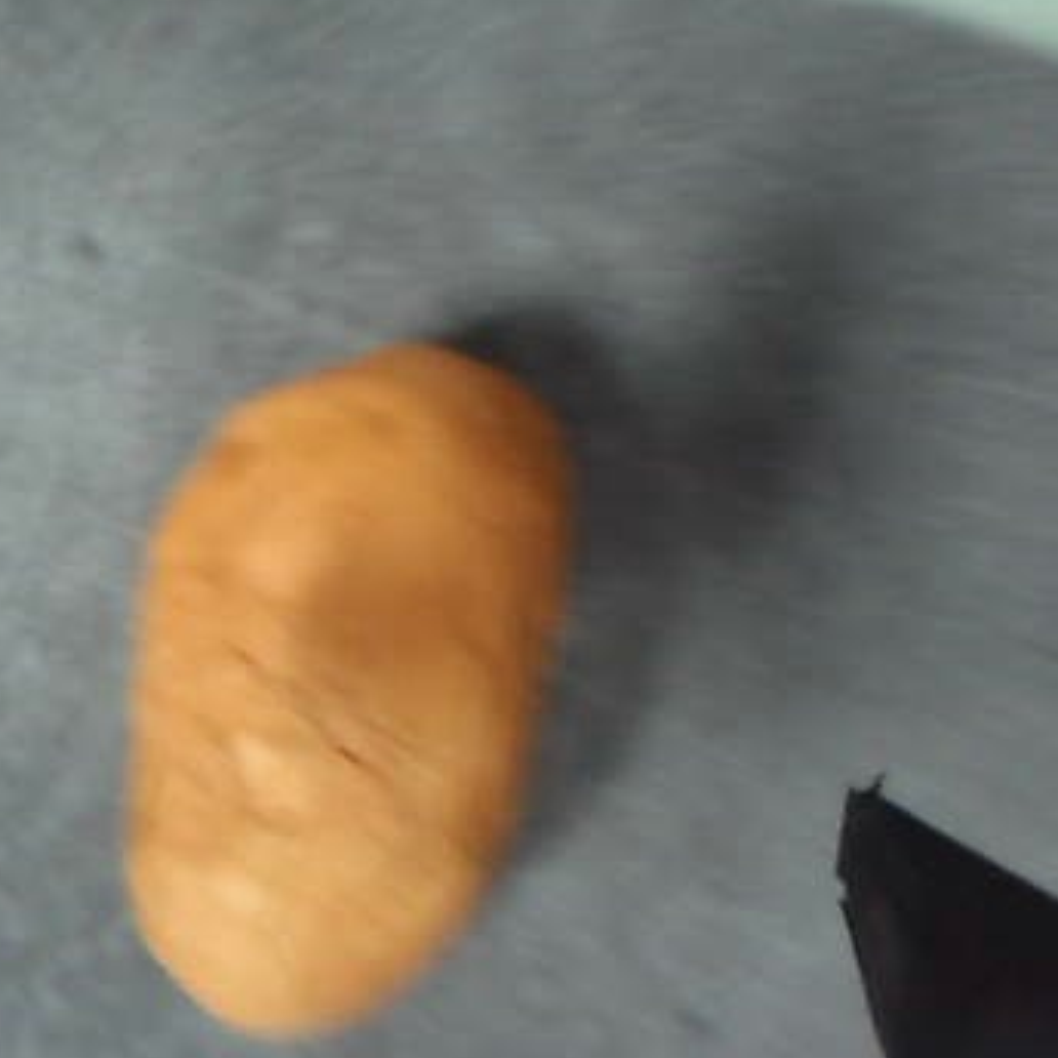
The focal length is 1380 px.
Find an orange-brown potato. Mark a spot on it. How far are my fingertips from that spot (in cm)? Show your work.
Where the fingertips would meet: at (380, 845), depth: about 12.3 cm
Orange-brown potato: at (339, 678), depth: about 16.3 cm
Forward = object depth - fingertip depth = 16.3 - 12.3 = 4.0 cm
Right of the fingertips: about -0.5 cm
Down from the fingertips: about -1.0 cm
Total distance = sqrt(forward^2 + right^2 + down^2) = sqrt(4.0^2 + (-0.5)^2 + (-1.0)^2) = 4.2 cm
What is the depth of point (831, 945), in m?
0.189
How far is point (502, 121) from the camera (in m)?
0.200
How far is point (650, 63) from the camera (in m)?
0.193
